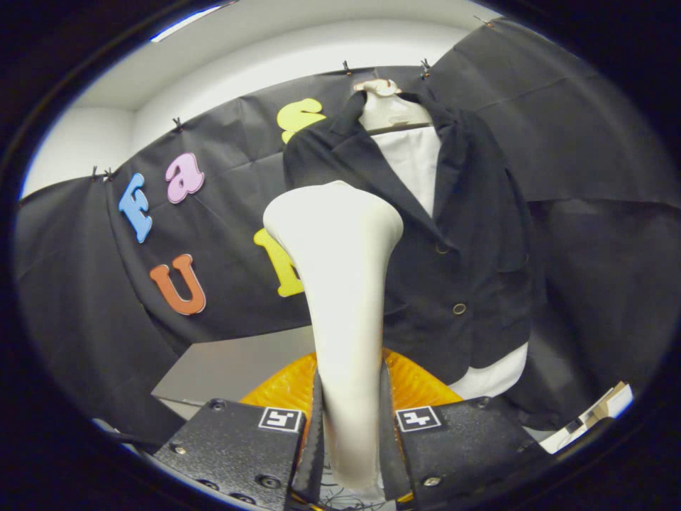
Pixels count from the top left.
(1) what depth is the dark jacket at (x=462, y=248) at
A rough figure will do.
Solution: roughly 14 inches
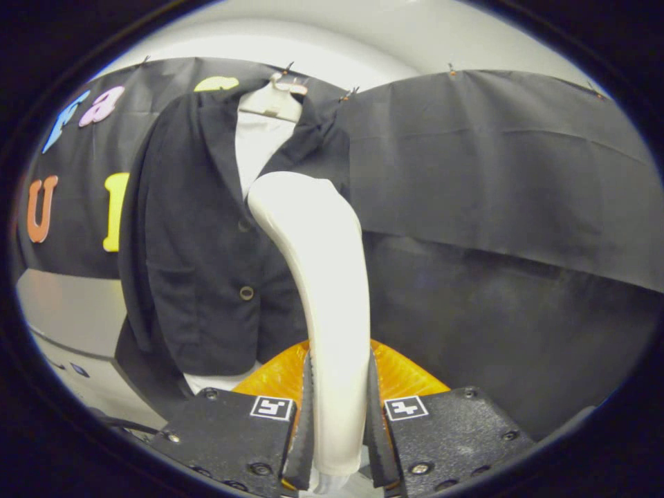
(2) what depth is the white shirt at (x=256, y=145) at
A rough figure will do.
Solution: roughly 13 inches
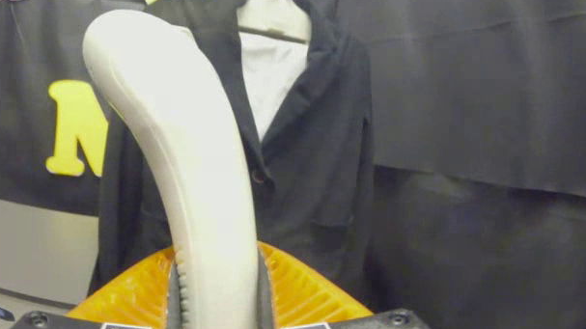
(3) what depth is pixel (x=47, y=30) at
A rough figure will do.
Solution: roughly 17 inches
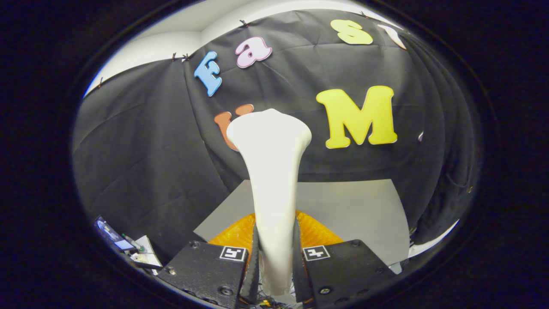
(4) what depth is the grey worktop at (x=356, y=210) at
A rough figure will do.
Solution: roughly 11 inches
